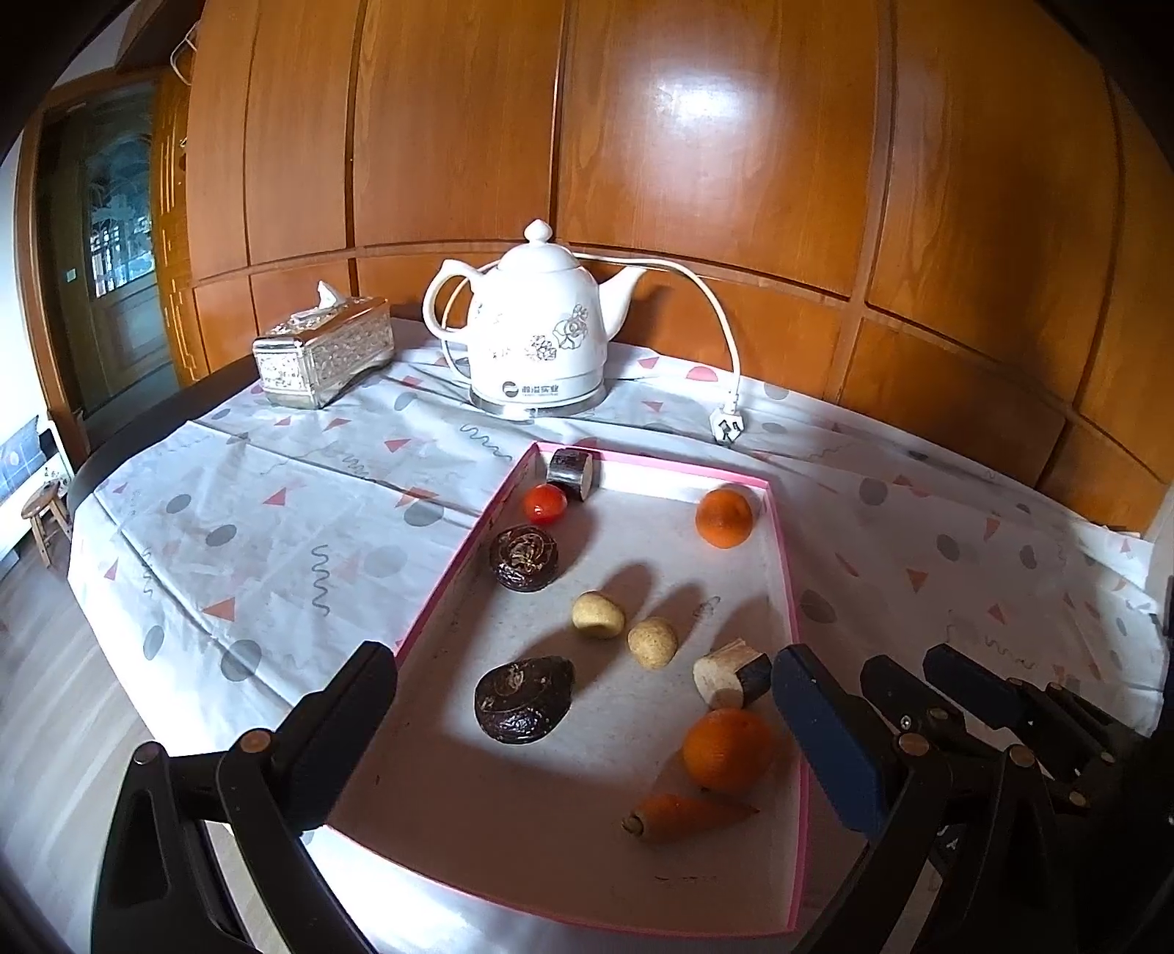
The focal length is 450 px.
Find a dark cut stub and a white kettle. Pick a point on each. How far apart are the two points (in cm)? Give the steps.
Dark cut stub: at (571, 473), depth ≈ 31.5 cm
White kettle: at (539, 330), depth ≈ 39.4 cm
Gap in the image plane ≈ 14.5 cm
Depth gap = 39.4 - 31.5 = 7.9 cm
Distance = sqrt(gap in the image plane^2 + depth gap^2) = sqrt(14.5^2 + 7.9^2) = 16.5 cm
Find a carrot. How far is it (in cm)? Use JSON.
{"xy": [686, 814], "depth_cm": 14.8}
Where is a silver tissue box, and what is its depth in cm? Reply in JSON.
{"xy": [323, 350], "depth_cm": 44.2}
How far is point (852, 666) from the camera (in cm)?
22.5
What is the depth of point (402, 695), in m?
0.191
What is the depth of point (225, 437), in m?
0.402
